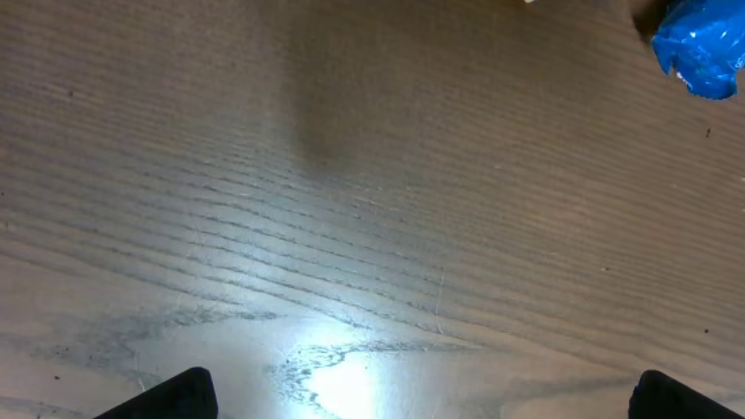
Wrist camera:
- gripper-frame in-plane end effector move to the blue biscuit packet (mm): right 126, up 72
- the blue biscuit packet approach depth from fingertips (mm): 133
